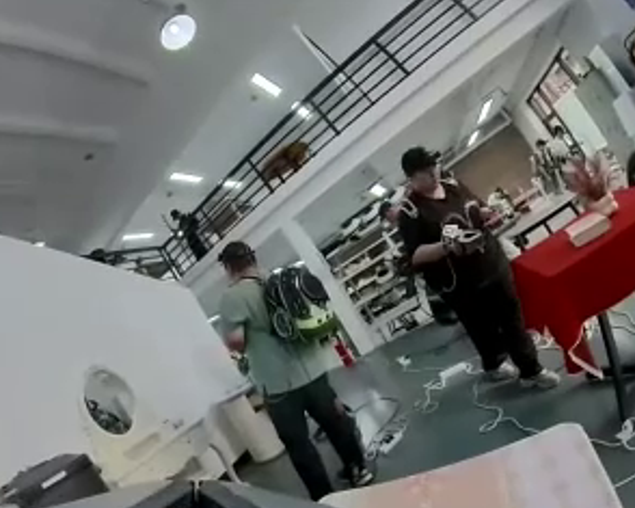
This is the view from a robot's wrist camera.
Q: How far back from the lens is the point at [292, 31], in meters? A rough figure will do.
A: approximately 5.09 m
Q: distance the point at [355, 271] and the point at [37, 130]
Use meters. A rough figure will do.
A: approximately 5.43 m
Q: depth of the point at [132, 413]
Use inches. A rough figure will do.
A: approximately 86 in
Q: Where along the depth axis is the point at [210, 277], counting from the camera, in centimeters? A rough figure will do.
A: approximately 547 cm
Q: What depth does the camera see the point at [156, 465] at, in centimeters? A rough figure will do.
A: approximately 176 cm
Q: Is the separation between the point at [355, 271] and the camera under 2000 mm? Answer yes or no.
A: no
